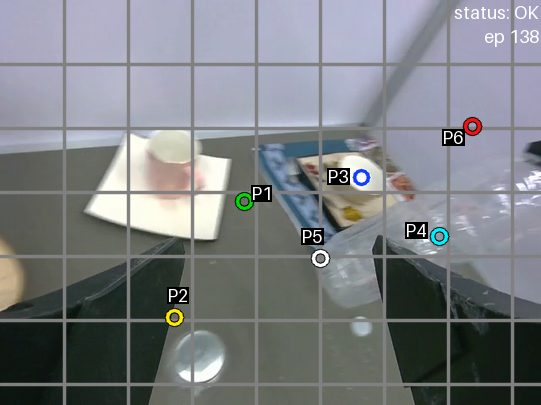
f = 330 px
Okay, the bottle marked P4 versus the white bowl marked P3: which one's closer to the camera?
The bottle
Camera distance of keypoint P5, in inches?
About 11.1 in
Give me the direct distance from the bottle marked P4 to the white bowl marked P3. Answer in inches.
About 21.6 in
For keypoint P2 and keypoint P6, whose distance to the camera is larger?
Keypoint P6
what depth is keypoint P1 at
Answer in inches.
About 26.4 in
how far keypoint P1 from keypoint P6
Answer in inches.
About 22.7 in
